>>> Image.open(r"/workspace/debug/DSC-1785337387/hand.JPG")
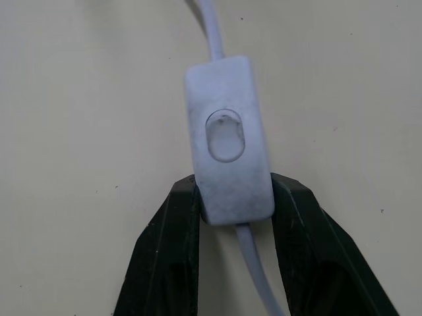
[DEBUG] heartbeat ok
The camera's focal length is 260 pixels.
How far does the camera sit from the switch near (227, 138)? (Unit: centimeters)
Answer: approximately 8 centimetres
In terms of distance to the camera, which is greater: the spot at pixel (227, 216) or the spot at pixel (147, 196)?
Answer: the spot at pixel (147, 196)
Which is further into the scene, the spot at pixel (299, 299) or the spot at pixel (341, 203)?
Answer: the spot at pixel (341, 203)
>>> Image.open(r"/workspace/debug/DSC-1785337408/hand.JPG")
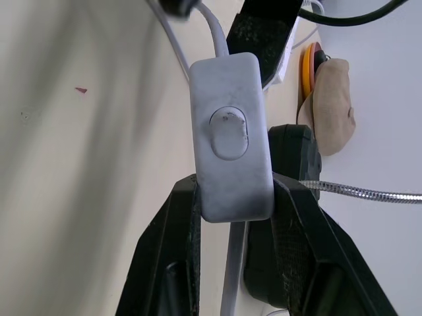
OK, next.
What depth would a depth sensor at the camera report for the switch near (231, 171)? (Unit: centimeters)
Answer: approximately 8 centimetres
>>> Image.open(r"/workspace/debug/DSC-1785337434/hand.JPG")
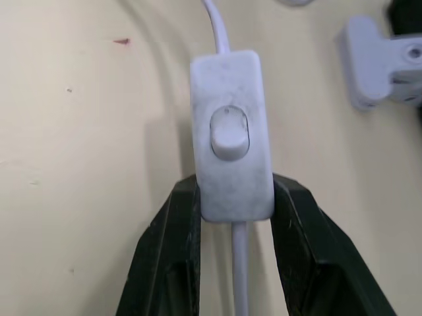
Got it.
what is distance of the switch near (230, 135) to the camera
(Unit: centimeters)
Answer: approximately 8 centimetres
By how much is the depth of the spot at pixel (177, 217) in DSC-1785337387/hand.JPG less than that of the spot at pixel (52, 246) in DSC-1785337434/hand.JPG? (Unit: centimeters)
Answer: 2 centimetres
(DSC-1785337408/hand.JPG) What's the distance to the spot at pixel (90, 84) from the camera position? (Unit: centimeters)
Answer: approximately 16 centimetres
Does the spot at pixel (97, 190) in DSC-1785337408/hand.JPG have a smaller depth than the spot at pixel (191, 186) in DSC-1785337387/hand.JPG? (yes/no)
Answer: no
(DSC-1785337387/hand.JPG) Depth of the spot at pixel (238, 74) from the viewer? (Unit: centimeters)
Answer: approximately 9 centimetres
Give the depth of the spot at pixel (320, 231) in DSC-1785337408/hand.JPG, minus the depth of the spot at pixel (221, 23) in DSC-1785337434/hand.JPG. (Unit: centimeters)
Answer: -4 centimetres
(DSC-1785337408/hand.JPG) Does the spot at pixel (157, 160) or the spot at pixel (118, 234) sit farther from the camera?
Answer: the spot at pixel (157, 160)
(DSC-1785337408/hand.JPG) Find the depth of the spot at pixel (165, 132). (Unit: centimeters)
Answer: approximately 21 centimetres
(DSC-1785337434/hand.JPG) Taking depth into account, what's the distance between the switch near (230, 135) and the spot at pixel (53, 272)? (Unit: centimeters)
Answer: approximately 8 centimetres
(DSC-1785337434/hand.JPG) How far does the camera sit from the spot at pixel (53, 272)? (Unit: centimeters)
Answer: approximately 9 centimetres
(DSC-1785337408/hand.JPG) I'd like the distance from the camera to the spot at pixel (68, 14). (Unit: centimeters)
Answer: approximately 15 centimetres
